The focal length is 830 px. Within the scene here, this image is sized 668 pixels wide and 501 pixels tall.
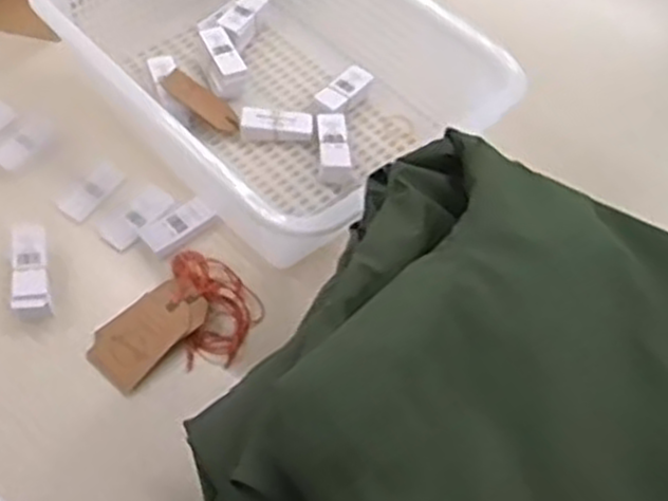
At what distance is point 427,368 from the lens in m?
0.548

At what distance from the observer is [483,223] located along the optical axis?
615mm

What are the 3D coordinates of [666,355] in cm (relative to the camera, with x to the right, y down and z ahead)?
(22.4, 6.9, 62.8)

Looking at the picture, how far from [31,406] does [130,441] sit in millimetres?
98

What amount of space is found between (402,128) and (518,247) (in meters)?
0.429

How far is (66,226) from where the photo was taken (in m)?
0.840

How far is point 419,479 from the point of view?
1.706 ft

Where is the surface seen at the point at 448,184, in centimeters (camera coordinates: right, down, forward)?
(8.6, -5.4, 67.0)

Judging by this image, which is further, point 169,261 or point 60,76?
point 60,76

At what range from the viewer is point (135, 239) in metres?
0.847

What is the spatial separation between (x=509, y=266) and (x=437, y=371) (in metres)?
0.098

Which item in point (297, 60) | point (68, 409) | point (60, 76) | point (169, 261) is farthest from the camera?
point (297, 60)

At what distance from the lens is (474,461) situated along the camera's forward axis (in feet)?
1.785

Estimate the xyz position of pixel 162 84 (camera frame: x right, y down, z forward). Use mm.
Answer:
(-201, -194, 931)

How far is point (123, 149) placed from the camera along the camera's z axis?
2.990 ft

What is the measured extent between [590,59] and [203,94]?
0.633 meters

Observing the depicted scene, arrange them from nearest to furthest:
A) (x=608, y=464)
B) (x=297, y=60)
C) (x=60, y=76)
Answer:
(x=608, y=464), (x=60, y=76), (x=297, y=60)

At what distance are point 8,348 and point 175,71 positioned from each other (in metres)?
0.381

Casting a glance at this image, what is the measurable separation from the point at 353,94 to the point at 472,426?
0.533m

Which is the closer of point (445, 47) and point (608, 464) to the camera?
point (608, 464)

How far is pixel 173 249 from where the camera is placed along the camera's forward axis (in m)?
0.851

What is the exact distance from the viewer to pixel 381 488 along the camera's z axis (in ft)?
1.651

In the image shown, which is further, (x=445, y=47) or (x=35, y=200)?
(x=445, y=47)
